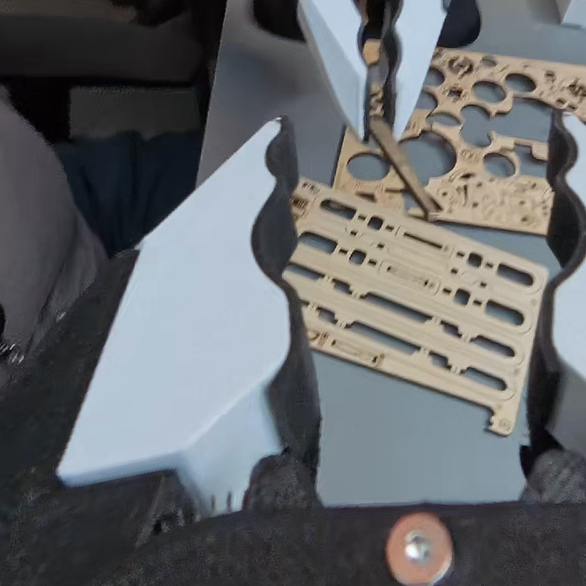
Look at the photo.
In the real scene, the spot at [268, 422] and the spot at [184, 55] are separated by 0.55 m, point to point.
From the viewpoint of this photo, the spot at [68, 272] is 0.42 m away.
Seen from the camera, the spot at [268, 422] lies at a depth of 0.08 m.
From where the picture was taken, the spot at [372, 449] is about 0.25 m away.
